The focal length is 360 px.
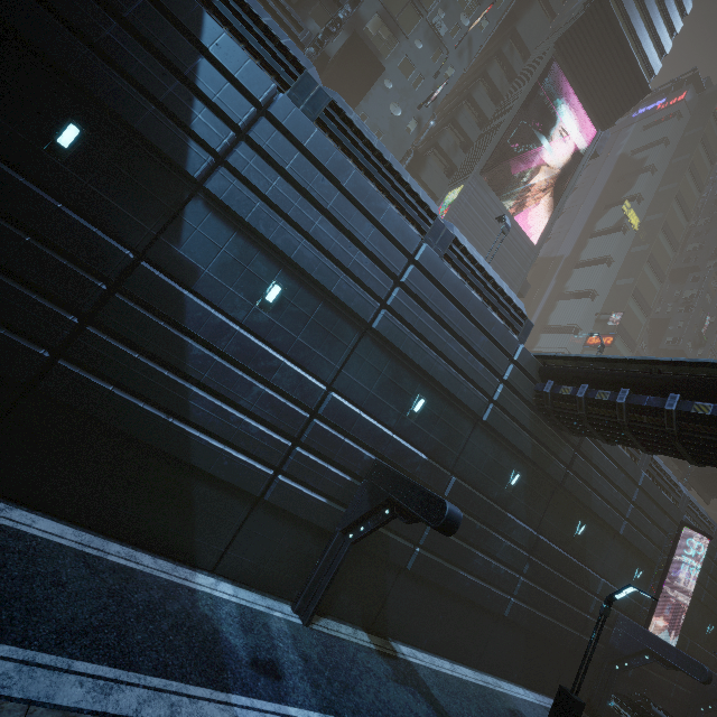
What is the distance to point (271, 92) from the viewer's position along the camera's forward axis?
381 inches

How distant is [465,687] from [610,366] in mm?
12361

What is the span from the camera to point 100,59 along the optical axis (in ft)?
26.2

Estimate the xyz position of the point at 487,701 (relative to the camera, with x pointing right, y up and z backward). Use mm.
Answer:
(4469, -11860, -12383)

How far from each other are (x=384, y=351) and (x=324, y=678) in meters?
8.66

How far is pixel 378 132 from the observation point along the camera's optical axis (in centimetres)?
2538

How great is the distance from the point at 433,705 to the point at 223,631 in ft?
22.0

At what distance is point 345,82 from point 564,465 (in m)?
30.7

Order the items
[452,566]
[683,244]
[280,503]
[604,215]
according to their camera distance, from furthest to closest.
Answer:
1. [683,244]
2. [604,215]
3. [452,566]
4. [280,503]

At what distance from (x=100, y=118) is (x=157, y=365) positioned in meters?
5.78

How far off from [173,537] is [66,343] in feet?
17.8

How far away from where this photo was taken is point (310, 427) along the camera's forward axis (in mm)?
10633

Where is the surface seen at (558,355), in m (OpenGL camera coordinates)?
(7.85, 0.11, -14.07)

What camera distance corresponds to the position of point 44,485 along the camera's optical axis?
804 centimetres

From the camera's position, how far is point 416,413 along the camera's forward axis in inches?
495

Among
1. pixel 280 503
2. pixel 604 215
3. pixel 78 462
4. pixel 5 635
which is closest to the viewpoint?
pixel 5 635

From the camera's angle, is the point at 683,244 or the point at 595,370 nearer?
the point at 595,370

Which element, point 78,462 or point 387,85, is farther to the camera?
point 387,85

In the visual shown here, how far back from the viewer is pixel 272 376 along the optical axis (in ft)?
32.9

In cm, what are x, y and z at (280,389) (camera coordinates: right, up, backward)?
(-221, -87, -1016)

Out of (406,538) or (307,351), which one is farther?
(406,538)

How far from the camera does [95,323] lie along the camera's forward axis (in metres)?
8.22

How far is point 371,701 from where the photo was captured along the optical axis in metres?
8.64
